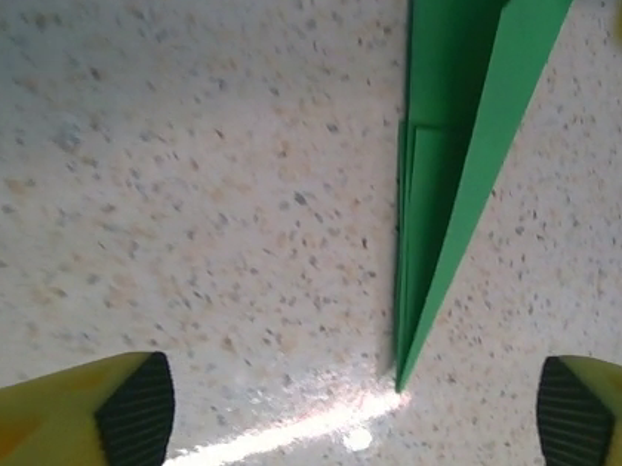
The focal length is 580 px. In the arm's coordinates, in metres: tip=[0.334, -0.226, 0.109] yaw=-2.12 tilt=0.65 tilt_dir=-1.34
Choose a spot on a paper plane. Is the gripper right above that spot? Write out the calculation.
Paper plane: pixel (462, 99)
Going straight down, the gripper lands at: (205, 273)
Offset right in the image ~ 0.095 m
Offset up in the image ~ 0.058 m
Image right, in the arm's axes = (cos(yaw), sin(yaw)) = (cos(-2.12), sin(-2.12)) = (-0.522, -0.853)
Image up, in the arm's axes = (-sin(yaw), cos(yaw)) = (0.853, -0.522)
Move = offset right * image right + offset up * image up = 0.095 * (-0.522, -0.853) + 0.058 * (0.853, -0.522) = (0.000, -0.111) m
Goal = tip + move = (0.334, -0.226) + (0.000, -0.111) = (0.334, -0.337) m
Distance to move = sqrt(0.000**2 + (-0.111)**2) = 0.111 m
Lined up (within 0.02 m)? 0.111 >= 0.02, so no
